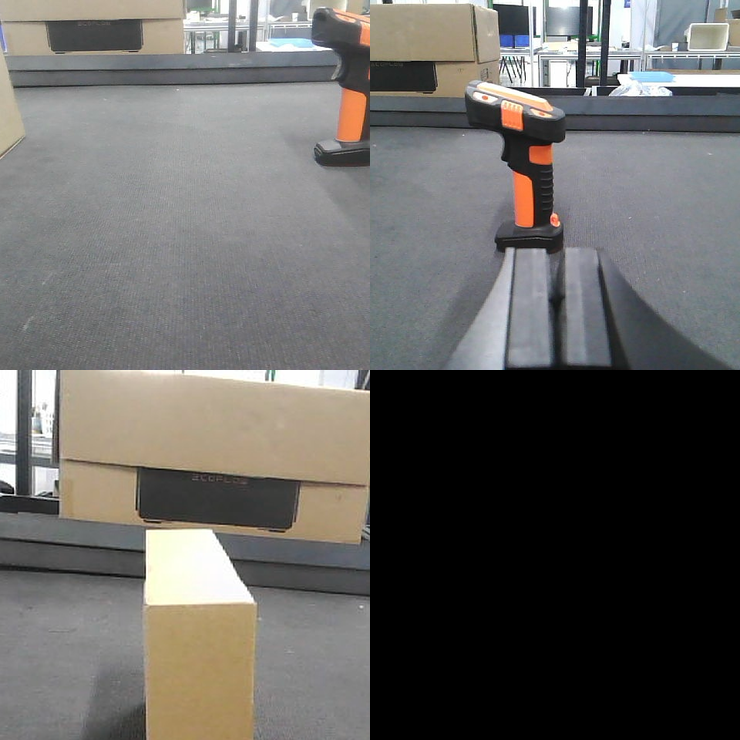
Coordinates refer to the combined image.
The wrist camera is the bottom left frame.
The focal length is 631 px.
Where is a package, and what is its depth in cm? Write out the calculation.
Location: (199, 654)
Endpoints: (145, 666), (254, 666)
Size in pixels = 254 - 145 = 109 px
Actual size ≈ 5.5 cm
Depth = focal length * actual size / size in pixels = 631 * 5.5 / 109 = 31.8 cm
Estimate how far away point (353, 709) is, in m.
0.58
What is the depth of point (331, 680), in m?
0.64
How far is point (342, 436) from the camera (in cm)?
94.4
